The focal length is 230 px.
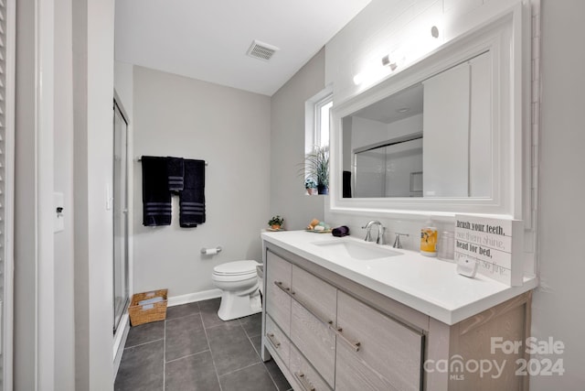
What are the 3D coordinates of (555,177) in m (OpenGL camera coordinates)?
(0.90, 0.06, -0.78)

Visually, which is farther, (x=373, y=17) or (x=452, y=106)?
(x=373, y=17)

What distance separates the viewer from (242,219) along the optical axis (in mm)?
2752

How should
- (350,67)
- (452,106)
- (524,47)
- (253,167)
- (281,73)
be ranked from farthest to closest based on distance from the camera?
(253,167) > (281,73) > (350,67) > (452,106) > (524,47)

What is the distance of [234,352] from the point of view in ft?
5.36

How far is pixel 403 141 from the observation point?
1.29m

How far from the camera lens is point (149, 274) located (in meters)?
2.29

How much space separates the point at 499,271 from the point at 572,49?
2.51ft

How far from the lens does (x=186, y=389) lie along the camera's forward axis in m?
1.33

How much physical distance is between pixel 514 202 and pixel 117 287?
2.45 meters

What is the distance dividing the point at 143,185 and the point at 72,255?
5.42ft

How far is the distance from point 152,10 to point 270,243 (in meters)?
1.81

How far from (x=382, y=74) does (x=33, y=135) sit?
1.56m

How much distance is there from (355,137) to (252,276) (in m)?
1.49

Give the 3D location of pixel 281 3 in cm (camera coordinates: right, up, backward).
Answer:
(-8, 128, -153)

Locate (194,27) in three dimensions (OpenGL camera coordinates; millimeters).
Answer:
(-750, 1284, -1748)

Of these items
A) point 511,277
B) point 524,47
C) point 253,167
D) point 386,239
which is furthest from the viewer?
point 253,167

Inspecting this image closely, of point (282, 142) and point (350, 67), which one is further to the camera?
point (282, 142)

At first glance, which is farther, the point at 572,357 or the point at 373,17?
the point at 373,17

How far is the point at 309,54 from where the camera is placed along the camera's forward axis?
6.75ft

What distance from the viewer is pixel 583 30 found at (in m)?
0.73

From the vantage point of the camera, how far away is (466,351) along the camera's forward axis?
2.00 feet

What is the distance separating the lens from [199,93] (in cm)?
251
